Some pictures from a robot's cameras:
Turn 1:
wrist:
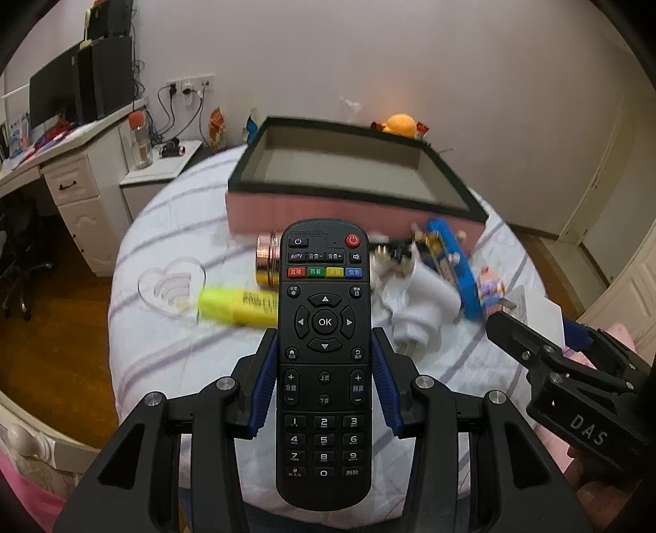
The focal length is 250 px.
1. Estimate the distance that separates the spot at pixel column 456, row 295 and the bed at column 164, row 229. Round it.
Approximately 11 inches.
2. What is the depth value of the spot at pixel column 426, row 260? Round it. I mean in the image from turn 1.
It's roughly 8 inches from the lens.
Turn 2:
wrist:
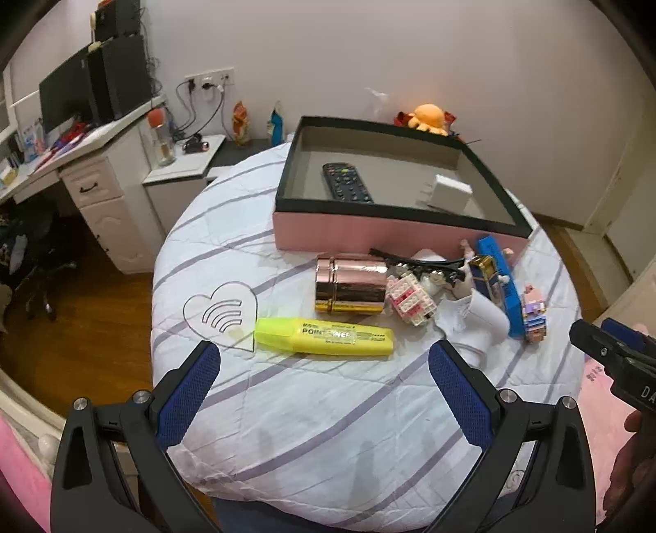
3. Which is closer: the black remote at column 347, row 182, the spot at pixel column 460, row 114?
It looks like the black remote at column 347, row 182 is nearer.
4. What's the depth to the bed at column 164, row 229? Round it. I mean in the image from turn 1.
Around 9 inches.
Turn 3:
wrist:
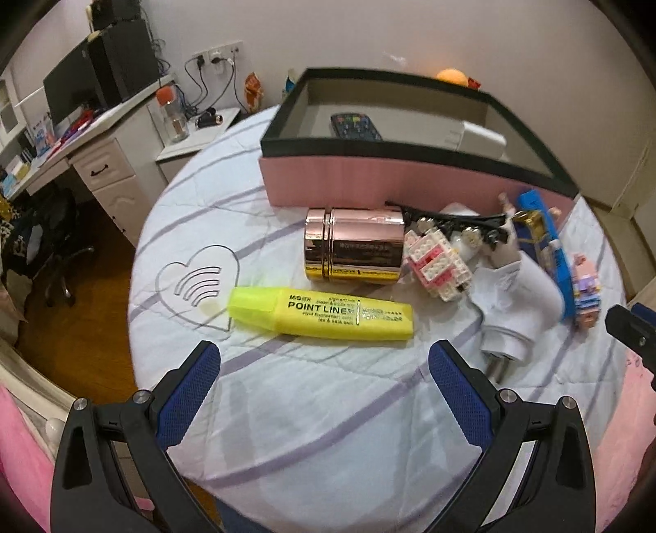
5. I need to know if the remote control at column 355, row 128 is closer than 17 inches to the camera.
yep
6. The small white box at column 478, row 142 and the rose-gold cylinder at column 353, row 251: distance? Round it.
Roughly 8 inches in a straight line.
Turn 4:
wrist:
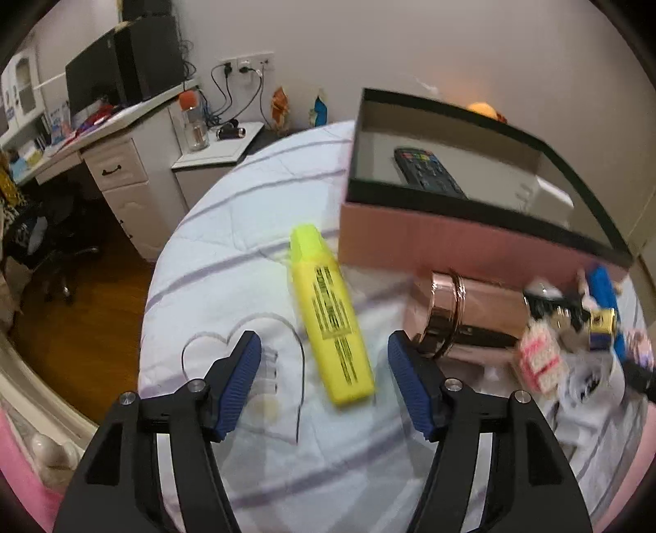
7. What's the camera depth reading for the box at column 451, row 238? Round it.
5 inches, roughly.
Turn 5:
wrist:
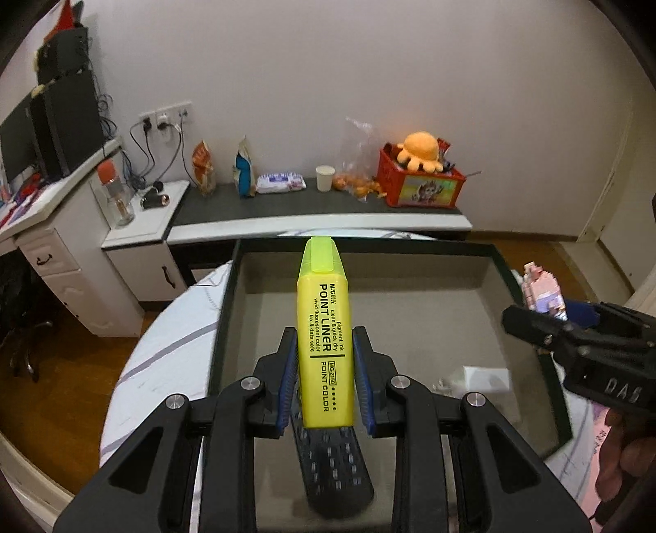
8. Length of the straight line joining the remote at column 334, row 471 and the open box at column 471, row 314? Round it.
Approximately 8 inches.
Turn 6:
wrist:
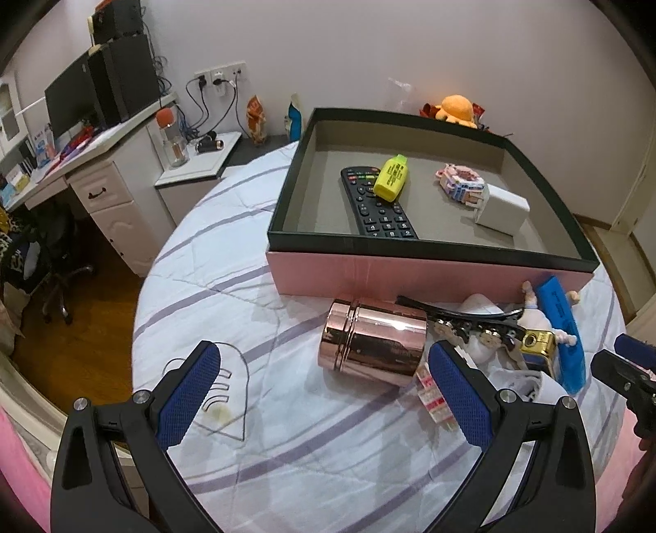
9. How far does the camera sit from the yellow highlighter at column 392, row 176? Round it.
Looks like 9 inches.
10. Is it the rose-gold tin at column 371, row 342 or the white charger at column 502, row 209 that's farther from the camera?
The white charger is further.
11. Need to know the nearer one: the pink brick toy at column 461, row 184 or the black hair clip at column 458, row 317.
It's the black hair clip.
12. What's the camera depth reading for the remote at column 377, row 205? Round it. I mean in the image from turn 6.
Approximately 8 inches.
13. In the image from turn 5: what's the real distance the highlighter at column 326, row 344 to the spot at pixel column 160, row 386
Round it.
About 7 inches apart.
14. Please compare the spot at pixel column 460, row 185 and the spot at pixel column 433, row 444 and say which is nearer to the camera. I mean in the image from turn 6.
Closer: the spot at pixel column 433, row 444
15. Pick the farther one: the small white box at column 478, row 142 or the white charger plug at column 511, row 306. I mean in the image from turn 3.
The small white box is the more distant one.
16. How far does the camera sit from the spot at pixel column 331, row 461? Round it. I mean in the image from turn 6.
I'd estimate 4 inches.
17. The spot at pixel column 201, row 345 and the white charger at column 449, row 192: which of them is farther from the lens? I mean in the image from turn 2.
The farther one is the white charger at column 449, row 192.
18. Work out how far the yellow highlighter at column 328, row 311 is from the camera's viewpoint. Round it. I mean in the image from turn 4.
Depth: 5 inches.
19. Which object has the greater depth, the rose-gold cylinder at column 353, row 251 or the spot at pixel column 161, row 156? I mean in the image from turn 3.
The spot at pixel column 161, row 156 is more distant.
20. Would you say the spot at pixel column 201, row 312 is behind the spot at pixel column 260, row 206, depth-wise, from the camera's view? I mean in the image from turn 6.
nope
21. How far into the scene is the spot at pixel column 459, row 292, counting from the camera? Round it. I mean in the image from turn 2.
It's roughly 8 inches from the lens.
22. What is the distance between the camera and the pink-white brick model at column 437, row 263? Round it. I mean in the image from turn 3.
About 5 inches.
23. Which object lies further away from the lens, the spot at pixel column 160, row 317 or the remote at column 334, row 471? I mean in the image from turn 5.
That's the spot at pixel column 160, row 317.
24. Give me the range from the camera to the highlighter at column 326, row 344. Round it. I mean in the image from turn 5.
Depth: 4 inches.
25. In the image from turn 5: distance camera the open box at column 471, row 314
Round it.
The depth is 10 inches.
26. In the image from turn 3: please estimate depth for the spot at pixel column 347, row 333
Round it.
It's roughly 5 inches from the lens.
